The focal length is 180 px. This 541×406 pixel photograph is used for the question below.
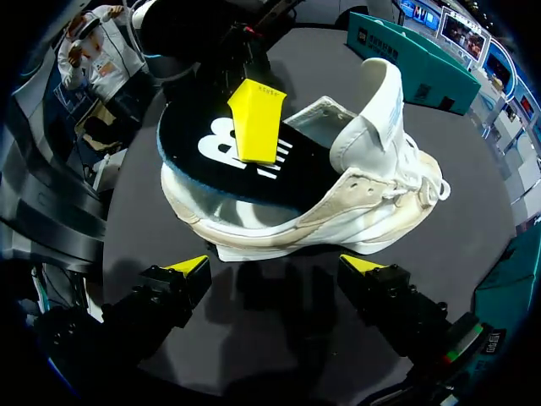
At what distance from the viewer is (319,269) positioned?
171 mm

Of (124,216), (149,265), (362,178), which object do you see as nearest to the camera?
(362,178)

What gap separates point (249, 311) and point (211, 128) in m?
0.173

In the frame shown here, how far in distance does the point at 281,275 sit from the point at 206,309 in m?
0.095

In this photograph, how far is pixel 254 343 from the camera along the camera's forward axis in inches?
5.51

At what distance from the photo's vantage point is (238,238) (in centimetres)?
11.0

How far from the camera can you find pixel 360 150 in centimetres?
7.4

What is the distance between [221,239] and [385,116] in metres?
0.115

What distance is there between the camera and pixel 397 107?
0.063 metres

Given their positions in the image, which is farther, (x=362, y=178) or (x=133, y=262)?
(x=133, y=262)

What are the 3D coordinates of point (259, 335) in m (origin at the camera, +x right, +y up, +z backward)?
(-0.015, -0.147, -0.144)

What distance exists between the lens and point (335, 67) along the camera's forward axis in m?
0.338

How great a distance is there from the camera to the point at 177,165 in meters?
0.063

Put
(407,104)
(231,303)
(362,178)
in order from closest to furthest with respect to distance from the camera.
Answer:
(362,178), (231,303), (407,104)

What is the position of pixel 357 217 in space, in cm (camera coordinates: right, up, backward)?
(5.7, -1.6, -11.3)

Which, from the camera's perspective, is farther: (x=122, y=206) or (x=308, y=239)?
(x=122, y=206)

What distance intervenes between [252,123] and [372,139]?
0.182ft

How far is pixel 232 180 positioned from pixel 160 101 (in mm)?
449

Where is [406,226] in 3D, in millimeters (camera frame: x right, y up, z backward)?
(129, -31, -139)

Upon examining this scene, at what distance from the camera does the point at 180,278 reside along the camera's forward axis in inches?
2.73

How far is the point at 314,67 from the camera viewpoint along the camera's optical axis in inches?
13.33

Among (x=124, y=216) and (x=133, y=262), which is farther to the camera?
(x=124, y=216)

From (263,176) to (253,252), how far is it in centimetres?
9.8
